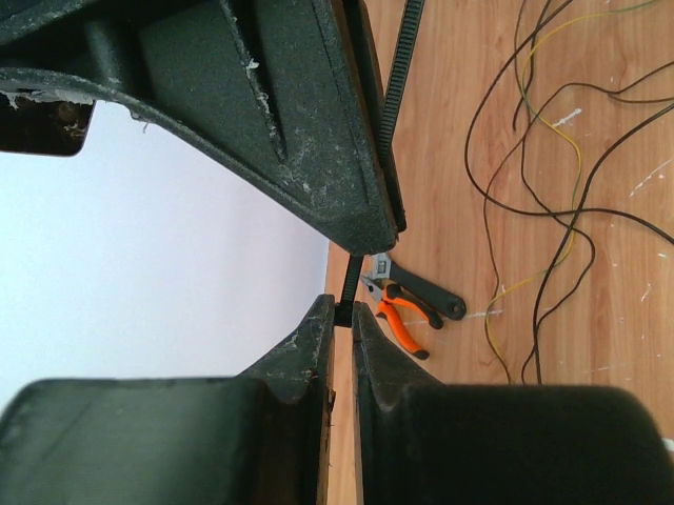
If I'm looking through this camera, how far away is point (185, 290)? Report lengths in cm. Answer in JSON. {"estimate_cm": 59.3}
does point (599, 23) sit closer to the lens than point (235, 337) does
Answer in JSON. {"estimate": true}
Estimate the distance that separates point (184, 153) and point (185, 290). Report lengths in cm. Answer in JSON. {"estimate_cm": 20.3}
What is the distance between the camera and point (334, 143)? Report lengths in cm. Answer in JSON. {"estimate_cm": 10.5}
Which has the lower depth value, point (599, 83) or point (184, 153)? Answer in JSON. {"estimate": "point (599, 83)"}
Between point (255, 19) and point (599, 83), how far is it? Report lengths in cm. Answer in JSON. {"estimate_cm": 32.9}
